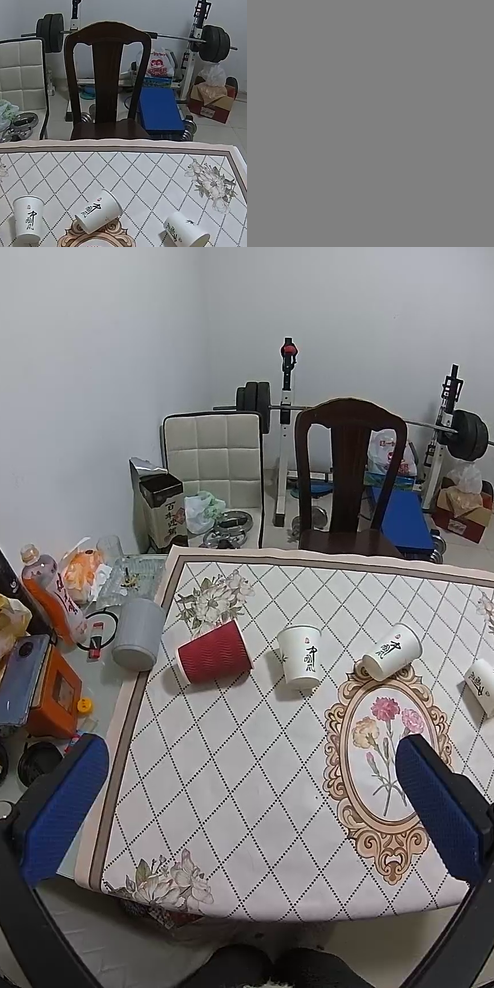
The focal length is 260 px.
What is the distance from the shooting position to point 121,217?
0.58m

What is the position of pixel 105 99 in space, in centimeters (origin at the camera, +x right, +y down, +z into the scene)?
(-9.5, -12.7, 137.7)

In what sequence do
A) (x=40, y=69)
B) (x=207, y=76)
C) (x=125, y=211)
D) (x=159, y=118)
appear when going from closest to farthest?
(x=125, y=211), (x=40, y=69), (x=159, y=118), (x=207, y=76)

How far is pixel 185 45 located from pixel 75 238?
2244mm

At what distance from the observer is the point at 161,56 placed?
217.6 cm

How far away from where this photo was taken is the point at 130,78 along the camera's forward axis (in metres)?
2.40

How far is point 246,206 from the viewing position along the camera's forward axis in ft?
2.06

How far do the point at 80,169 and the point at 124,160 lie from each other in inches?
5.04

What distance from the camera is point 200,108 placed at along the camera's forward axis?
7.517 ft

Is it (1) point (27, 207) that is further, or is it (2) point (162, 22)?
(2) point (162, 22)

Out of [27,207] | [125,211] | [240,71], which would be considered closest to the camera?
[27,207]

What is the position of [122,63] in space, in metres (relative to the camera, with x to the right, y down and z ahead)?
(-0.010, -0.558, 2.381)

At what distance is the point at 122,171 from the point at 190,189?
0.622ft

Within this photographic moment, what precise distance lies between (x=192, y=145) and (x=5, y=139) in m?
0.92

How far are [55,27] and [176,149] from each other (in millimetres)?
1527

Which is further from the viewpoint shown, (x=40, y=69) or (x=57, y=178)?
(x=40, y=69)

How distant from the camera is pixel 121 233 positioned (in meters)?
0.54

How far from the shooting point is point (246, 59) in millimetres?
2513

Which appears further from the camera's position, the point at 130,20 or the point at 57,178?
the point at 130,20

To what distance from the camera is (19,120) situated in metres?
1.37

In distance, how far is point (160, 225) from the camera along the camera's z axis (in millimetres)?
566

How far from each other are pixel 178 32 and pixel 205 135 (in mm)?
998

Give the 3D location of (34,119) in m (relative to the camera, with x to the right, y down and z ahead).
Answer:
(-0.482, -0.040, 1.379)
